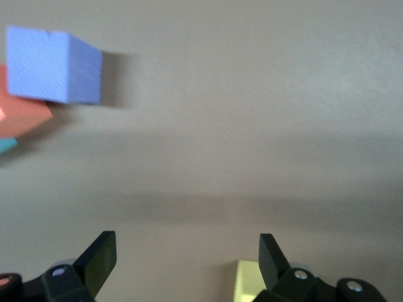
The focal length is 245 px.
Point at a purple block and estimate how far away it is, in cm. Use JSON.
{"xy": [54, 66], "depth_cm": 21.5}
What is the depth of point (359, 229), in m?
0.269
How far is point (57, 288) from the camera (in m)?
0.092
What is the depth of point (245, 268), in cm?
26.7
